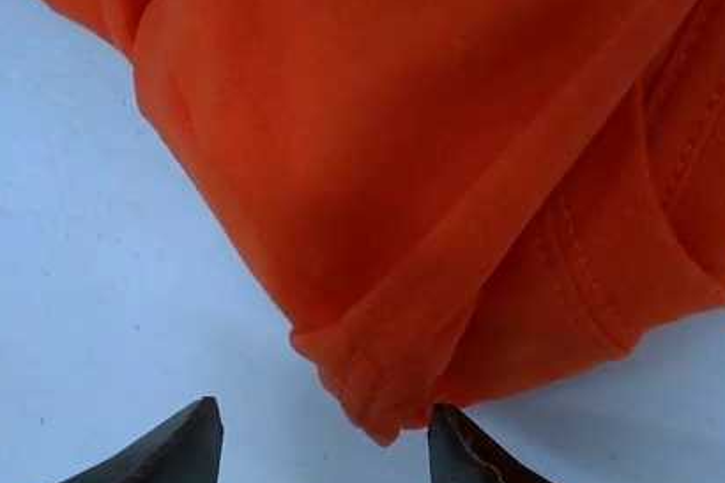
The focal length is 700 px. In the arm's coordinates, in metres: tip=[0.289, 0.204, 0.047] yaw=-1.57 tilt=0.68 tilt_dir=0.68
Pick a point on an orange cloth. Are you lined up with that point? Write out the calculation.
Orange cloth: pixel (490, 138)
Spot straight below the gripper: (340, 405)
Offset right in the image ≈ 0.028 m
Offset up in the image ≈ 0.059 m
Image right, in the arm's axes = (cos(yaw), sin(yaw)) = (cos(-1.57), sin(-1.57)) = (0.001, -1.000)
Image up, in the arm's axes = (-sin(yaw), cos(yaw)) = (1.000, 0.001)
Move = offset right * image right + offset up * image up = 0.028 * (0.001, -1.000) + 0.059 * (1.000, 0.001) = (0.059, -0.028) m
Target = tip + move = (0.289, 0.204) + (0.059, -0.028) = (0.348, 0.176) m
Distance to move = sqrt(0.059^2 + (-0.028)^2) = 0.065 m
Lined up (within 0.02 m)? 0.065 >= 0.02, so no
